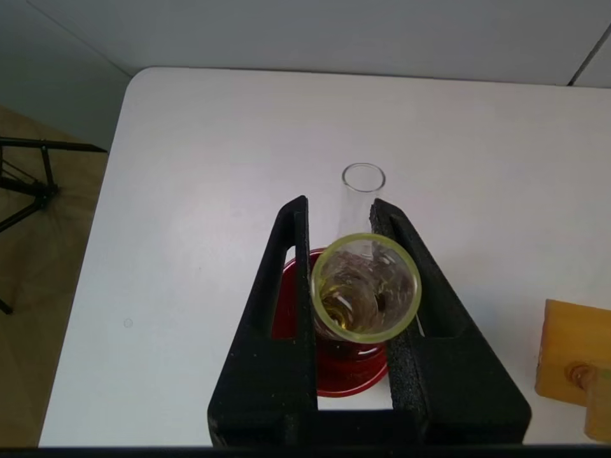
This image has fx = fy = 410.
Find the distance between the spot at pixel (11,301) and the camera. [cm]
Approx. 140.5 cm
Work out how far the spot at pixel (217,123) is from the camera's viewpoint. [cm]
Approx. 38.3 cm
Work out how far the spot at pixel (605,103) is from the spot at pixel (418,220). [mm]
Approx. 159 mm
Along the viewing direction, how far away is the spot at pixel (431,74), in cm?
Approx. 32.7 cm
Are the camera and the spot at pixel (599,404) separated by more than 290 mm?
No
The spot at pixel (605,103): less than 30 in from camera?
Yes
